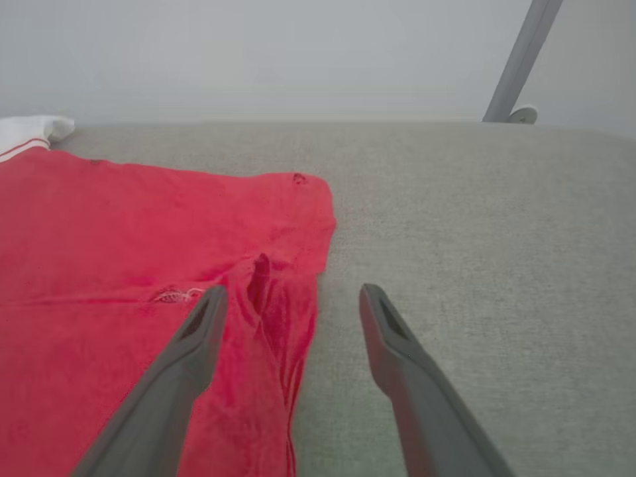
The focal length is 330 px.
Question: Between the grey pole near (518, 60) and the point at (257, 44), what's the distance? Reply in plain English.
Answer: The estimated distance from the point at (257, 44) to the grey pole near (518, 60) is 0.360m.

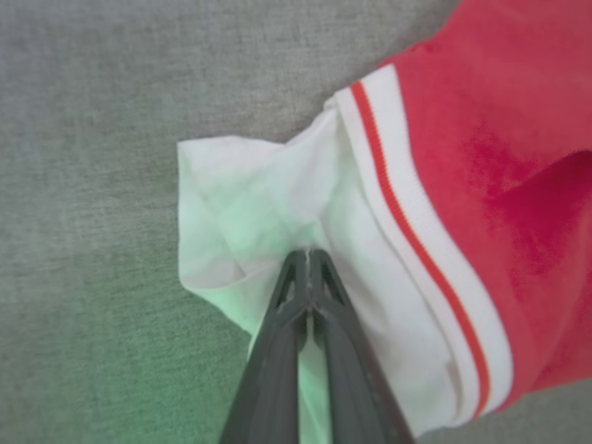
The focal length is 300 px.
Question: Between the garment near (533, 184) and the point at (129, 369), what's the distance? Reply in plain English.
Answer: The estimated distance from the point at (129, 369) to the garment near (533, 184) is 0.152m.

